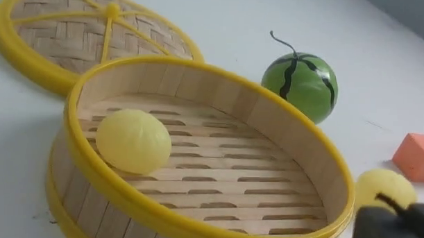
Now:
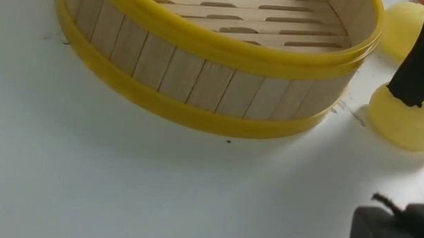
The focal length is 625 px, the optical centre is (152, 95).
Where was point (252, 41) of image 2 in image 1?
[232, 216]
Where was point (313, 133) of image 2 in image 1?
out of view
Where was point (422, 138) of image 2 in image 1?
out of view
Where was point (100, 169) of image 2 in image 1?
out of view
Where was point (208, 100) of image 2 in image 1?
out of view
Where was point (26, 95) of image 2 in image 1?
out of view
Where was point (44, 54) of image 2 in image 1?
[31, 235]
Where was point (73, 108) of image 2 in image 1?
out of view
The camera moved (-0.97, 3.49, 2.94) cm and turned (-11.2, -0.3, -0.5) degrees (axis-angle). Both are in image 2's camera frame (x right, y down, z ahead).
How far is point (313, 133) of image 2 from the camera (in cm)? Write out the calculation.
Same point in image 1: out of view, so can't triangulate
Depth ≈ 42.1 cm
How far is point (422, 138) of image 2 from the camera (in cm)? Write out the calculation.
Same point in image 1: out of view, so can't triangulate
Depth ≈ 42.0 cm
